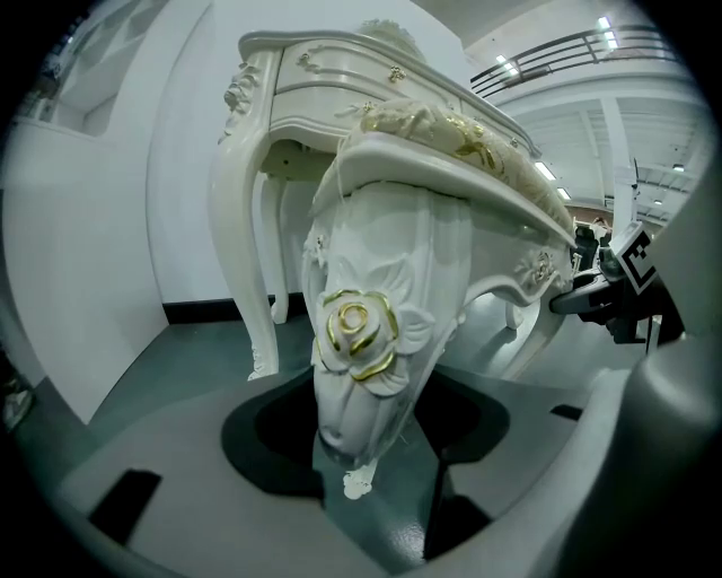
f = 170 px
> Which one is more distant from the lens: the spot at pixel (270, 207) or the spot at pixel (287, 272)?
the spot at pixel (287, 272)
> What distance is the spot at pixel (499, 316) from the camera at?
70.8 centimetres
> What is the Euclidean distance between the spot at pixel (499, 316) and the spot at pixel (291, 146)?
109.1 centimetres
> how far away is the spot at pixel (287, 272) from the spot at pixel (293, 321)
19.8 centimetres
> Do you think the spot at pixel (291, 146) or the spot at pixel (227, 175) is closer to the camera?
the spot at pixel (227, 175)
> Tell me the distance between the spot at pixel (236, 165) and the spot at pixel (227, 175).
1.9 centimetres
